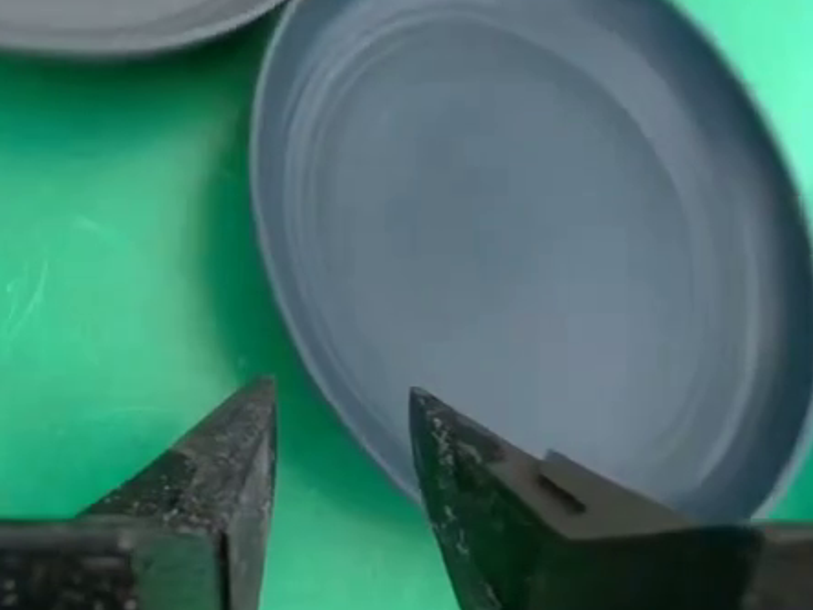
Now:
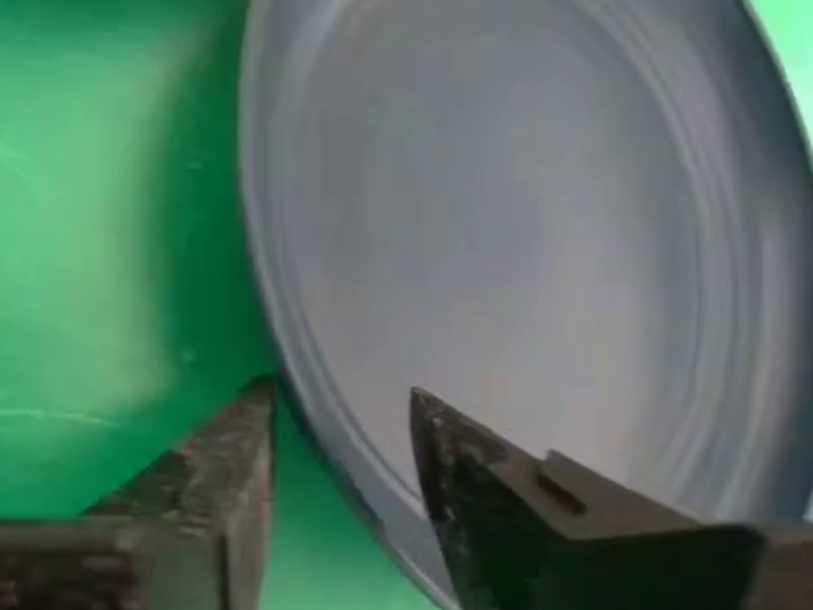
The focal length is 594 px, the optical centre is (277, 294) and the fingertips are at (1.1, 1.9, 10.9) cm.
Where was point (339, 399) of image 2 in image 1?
[366, 398]
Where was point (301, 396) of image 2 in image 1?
[326, 395]
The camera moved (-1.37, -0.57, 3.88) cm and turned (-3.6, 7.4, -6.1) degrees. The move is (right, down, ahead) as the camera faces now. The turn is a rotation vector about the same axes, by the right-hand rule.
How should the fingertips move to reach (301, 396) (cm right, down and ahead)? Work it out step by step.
Same point in image 1: (326, 395)
Lens distortion: small
Without the rotation = (326, 395) rotated by (3.6, -7.4, 6.1) degrees = (240, 357)
Shift in x = 240 - 301 = -61 px
Pixels from centre = 240 - 277 = -37 px
Depth = (focal length * move right - pixels from centre * move ahead) / shift = (594 * (-1.37) - (-37) * 3.88) / (-61) = (-813.78 - (-143.56)) / (-61) = -670.22 / (-61) = 11.0 cm
Right of the camera = (x - centre x) * depth / focal length = (301 - 277) * 11.0 / 594 = 0.4 cm
Down from the camera = (y - centre y) * depth / focal length = (396 - 294) * 11.0 / 594 = 1.9 cm
Offset = (right, down, depth) - fingertips = (0.4, 1.9, 11.0) - (1.1, 1.9, 10.9) = (-0.7, 0.0, 0.1) cm
Between the fingers? yes
